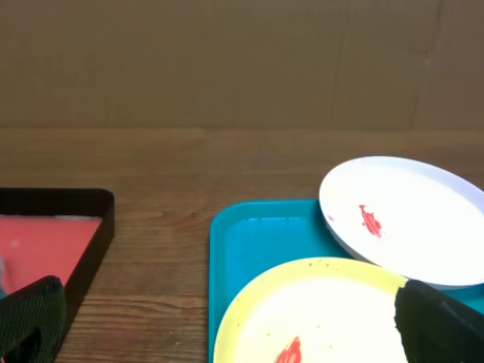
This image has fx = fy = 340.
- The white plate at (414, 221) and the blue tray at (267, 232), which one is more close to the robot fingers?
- The blue tray — that one's closer.
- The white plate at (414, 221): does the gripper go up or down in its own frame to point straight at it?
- You'd move down.
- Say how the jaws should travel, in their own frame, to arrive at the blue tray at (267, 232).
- Shift 0.037 m to the right, 0.144 m down and 0.230 m forward.
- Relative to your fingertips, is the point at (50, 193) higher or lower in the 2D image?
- The point at (50, 193) is higher in the 2D image.
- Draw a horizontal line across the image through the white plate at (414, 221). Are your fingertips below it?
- Yes.
